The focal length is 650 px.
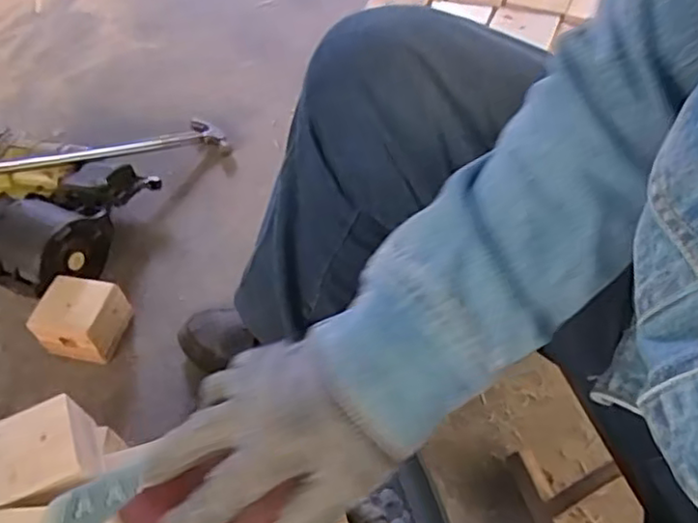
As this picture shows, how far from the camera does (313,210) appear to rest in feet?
2.094

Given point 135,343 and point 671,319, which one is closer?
point 671,319

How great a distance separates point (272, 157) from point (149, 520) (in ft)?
2.804

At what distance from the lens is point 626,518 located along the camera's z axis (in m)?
0.750

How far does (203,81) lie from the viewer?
1.315 m

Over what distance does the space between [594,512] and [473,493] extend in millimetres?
143

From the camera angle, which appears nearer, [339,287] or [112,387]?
[339,287]

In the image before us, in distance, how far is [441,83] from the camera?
48.7 cm

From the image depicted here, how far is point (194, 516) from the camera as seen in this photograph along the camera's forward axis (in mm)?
366

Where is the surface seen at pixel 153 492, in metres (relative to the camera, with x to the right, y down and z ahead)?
(-0.117, 0.138, 0.395)

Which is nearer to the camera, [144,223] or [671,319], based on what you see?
[671,319]

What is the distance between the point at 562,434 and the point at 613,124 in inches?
22.19

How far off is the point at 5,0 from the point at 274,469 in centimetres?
152.1

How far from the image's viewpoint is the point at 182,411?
0.916 m

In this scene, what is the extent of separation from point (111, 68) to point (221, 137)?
363 millimetres

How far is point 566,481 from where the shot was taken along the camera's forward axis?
2.587 ft

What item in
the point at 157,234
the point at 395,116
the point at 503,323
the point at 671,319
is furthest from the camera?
the point at 157,234

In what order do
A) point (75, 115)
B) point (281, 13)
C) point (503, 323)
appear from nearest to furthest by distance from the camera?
point (503, 323), point (75, 115), point (281, 13)

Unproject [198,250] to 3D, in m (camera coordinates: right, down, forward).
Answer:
(-0.243, -0.018, 1.067)

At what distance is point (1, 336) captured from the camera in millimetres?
976

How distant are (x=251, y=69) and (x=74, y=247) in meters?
0.561

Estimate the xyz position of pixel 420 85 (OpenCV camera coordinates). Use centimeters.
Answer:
(5.4, -13.3, 48.9)

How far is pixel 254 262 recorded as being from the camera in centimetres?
77.7
